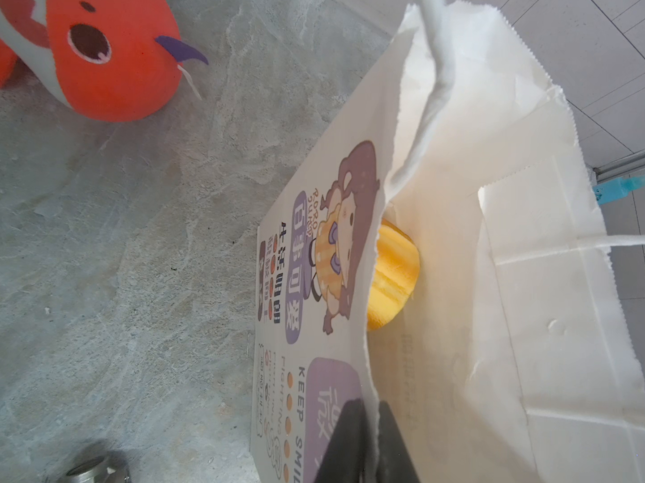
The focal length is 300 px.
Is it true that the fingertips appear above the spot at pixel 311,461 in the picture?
yes
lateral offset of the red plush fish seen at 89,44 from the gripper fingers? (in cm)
19.4 centimetres left
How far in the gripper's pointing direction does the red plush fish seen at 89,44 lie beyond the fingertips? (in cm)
19.0 centimetres
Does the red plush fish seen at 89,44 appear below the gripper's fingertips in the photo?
no
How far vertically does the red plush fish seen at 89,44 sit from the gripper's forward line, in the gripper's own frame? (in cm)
10.9 centimetres up
